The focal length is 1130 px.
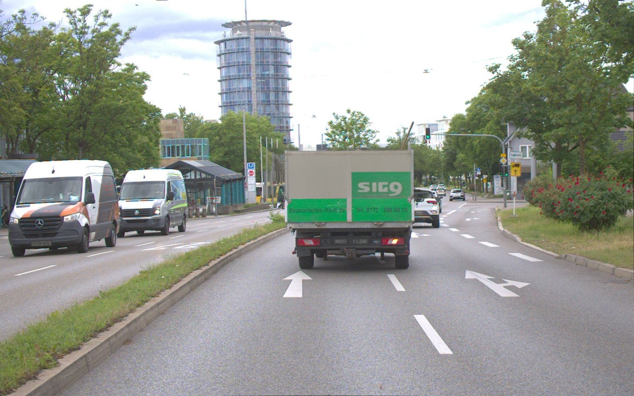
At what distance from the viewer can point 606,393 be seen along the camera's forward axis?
8397mm

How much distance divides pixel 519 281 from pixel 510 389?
951cm

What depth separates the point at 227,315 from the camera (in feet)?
43.3

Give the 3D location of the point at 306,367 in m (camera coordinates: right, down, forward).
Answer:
(-0.07, 1.44, 9.49)

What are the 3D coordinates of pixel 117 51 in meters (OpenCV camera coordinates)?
(-12.71, -9.12, 72.99)

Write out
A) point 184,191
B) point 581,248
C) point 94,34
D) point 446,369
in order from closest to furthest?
point 446,369
point 581,248
point 184,191
point 94,34

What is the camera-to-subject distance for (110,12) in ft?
243

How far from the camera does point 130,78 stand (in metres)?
76.8

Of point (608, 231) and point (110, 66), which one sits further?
point (110, 66)

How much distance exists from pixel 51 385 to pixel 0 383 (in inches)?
13.8

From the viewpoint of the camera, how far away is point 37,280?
65.9 ft

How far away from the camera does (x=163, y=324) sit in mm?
12444

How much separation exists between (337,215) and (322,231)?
0.47 metres

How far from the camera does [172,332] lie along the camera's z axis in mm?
11682

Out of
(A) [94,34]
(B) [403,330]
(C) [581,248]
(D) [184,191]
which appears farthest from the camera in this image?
(A) [94,34]

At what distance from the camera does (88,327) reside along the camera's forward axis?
10.5 meters

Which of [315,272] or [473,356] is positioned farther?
[315,272]

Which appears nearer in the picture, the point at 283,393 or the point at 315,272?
the point at 283,393

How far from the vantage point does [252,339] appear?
11.2 metres

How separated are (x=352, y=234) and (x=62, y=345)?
394 inches

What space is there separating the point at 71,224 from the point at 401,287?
50.4 ft

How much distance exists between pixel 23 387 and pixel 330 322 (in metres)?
5.32

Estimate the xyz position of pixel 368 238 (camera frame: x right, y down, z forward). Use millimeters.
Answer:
(906, 756, 19269)
